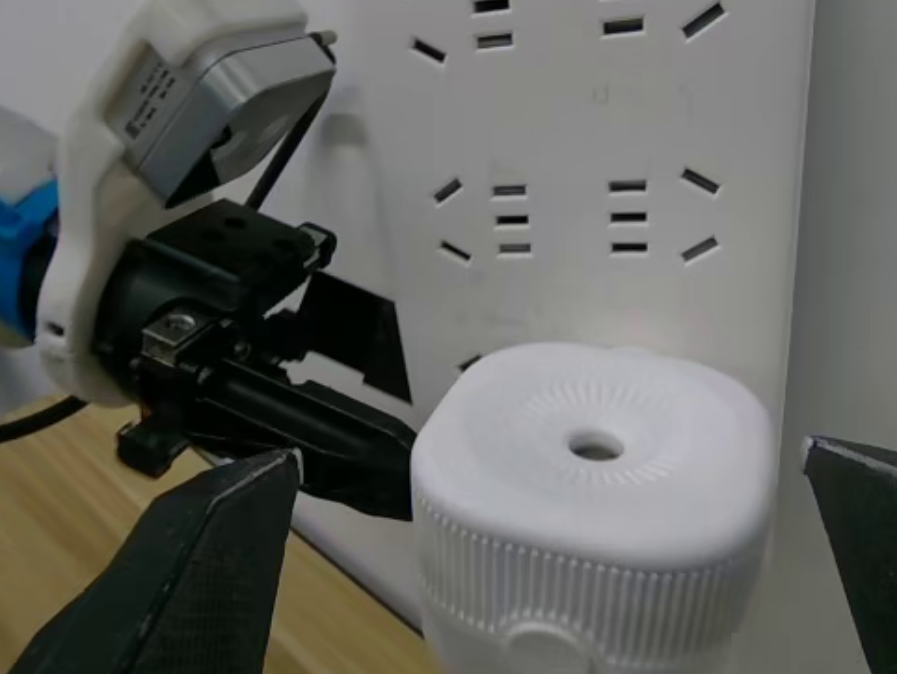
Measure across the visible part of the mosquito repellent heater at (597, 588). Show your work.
Physical size ≈ 4.8 cm
Endpoints: (420, 561), (744, 612)
Size in the image = √((744 - 420)² + (612 - 561)²) = 328 px
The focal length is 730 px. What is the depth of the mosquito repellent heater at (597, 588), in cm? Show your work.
Distance from the camera = focal length × physical size / size in the image = 730 × 4.8 / 328 = 10.7 cm
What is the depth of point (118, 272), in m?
0.180
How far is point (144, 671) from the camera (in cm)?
6.0
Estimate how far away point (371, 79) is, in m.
0.159
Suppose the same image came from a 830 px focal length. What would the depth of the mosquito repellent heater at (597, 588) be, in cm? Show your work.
Distance from the camera = focal length × physical size / size in the image = 830 × 4.8 / 328 = 12.1 cm
